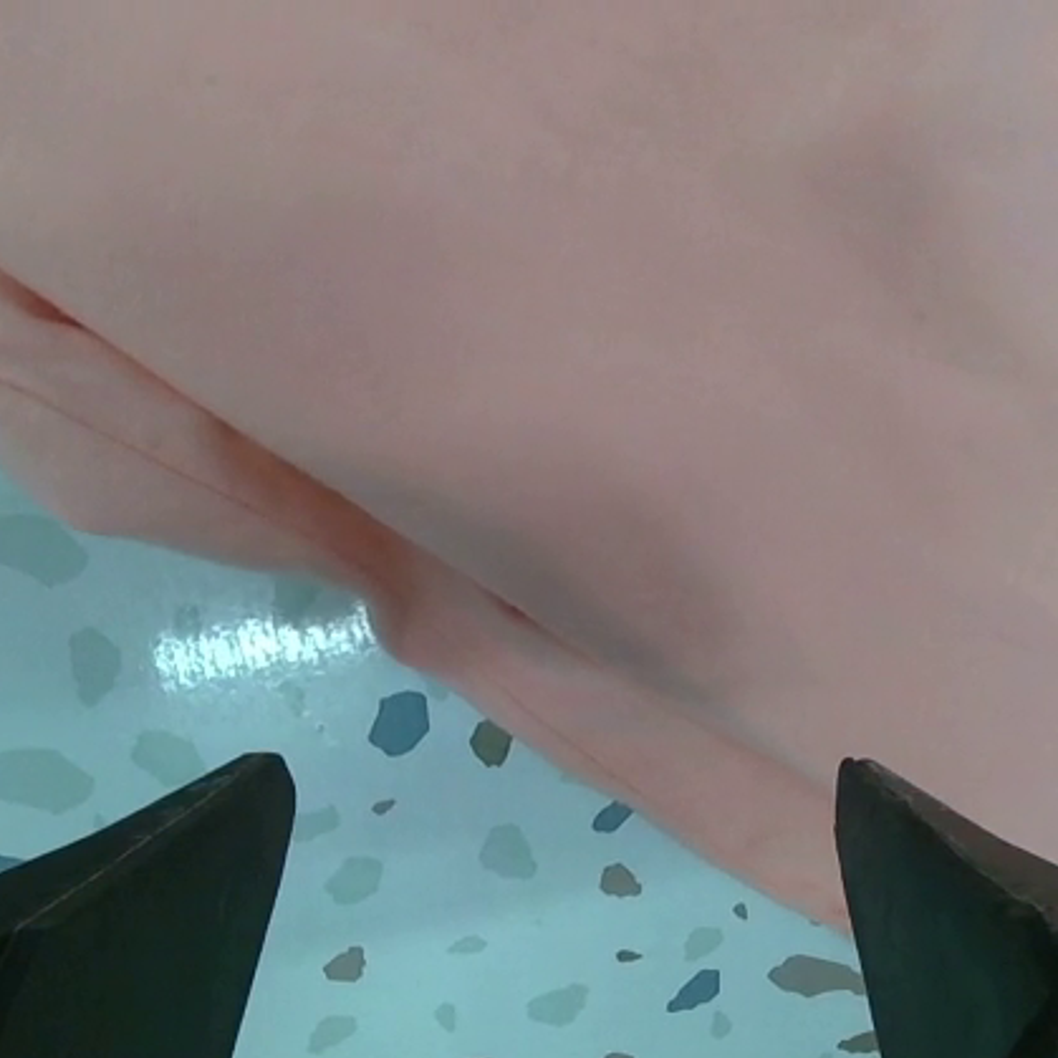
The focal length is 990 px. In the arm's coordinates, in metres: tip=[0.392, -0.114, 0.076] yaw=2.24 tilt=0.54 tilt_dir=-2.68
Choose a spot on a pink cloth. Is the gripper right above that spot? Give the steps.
Pink cloth: pixel (768, 390)
Spot straight below the gripper: (535, 635)
Gap right in the image ~ 0.048 m
Gap up in the image ~ 0.051 m
Image right, in the arm's axes = (cos(yaw), sin(yaw)) = (cos(2.24), sin(2.24)) = (-0.620, 0.784)
Image up, in the arm's axes = (-sin(yaw), cos(yaw)) = (-0.784, -0.620)
Move = gap right * image right + gap up * image up = 0.048 * (-0.620, 0.784) + 0.051 * (-0.784, -0.620) = (-0.070, 0.006) m
Target = tip + move = (0.392, -0.114) + (-0.070, 0.006) = (0.322, -0.108) m
Length of the move = sqrt((-0.070)**2 + 0.006**2) = 0.070 m
Lined up (within 0.02 m)? 0.070 >= 0.02, so no
